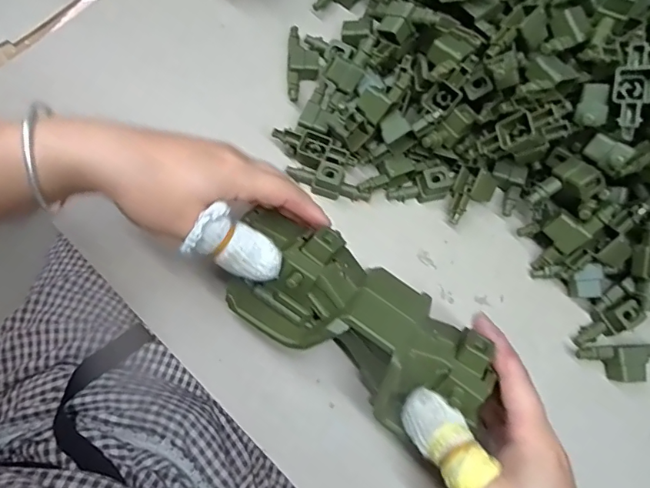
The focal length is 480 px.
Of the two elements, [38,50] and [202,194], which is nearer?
[202,194]

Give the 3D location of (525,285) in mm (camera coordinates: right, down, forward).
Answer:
(152, 32, 379)

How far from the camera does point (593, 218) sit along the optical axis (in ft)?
1.144

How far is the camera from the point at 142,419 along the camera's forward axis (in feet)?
1.467

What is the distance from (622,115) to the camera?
0.319 metres

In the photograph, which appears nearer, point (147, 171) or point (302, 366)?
point (147, 171)

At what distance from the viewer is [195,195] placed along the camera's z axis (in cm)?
25.5

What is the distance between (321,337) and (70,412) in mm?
313

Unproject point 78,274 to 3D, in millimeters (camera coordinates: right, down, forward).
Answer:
(-309, 38, 583)

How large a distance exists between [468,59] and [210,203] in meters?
0.214

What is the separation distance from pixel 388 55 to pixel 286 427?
287 millimetres

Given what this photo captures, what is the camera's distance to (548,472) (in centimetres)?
25.2

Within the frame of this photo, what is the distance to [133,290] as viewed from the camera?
342 millimetres

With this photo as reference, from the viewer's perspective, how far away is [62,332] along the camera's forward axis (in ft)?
1.693

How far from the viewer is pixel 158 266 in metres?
0.347

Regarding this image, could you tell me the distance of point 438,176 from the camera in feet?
1.222

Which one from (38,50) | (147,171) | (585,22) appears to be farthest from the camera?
(38,50)

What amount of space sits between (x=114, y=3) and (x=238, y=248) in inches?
11.62

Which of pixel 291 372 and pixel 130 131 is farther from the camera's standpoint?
pixel 291 372

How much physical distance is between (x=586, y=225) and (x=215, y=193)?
259mm

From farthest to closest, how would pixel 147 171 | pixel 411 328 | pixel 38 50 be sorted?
pixel 38 50 → pixel 411 328 → pixel 147 171

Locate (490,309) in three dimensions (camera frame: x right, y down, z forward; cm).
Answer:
(12.2, 4.9, 36.9)

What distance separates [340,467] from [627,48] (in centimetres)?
33.1
